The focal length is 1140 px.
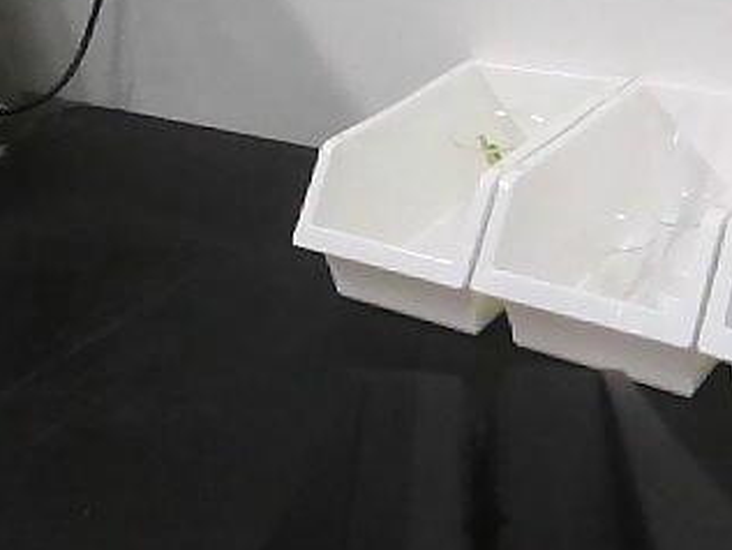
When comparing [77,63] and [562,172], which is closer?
[562,172]

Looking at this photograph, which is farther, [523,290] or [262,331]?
[262,331]

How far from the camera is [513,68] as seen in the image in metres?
0.907

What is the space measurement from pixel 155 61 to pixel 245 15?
0.167 meters

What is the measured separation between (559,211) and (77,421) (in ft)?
1.131

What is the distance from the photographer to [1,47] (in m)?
1.198

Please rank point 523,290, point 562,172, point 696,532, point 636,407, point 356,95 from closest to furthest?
point 696,532
point 636,407
point 523,290
point 562,172
point 356,95

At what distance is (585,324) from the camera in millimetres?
697

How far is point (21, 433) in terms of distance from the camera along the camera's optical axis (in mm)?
780

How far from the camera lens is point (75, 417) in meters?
0.785

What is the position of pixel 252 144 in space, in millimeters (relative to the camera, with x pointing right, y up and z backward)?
(-113, 130, -1147)

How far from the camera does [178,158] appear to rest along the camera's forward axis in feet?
3.772

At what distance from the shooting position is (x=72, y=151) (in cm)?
121.7

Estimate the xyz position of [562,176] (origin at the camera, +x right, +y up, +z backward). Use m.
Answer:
(0.133, 0.066, -0.763)

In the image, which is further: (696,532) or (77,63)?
(77,63)

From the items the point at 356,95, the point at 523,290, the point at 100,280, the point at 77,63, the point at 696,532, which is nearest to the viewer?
the point at 696,532

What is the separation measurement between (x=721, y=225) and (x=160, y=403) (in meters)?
0.382

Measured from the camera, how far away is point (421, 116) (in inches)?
34.88

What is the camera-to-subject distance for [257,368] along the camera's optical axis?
79.6 centimetres

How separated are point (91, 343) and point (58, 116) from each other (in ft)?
1.739

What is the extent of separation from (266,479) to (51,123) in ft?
2.408

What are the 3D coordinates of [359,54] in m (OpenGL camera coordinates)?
(-0.007, 0.199, -1.023)

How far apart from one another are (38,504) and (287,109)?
0.517 meters
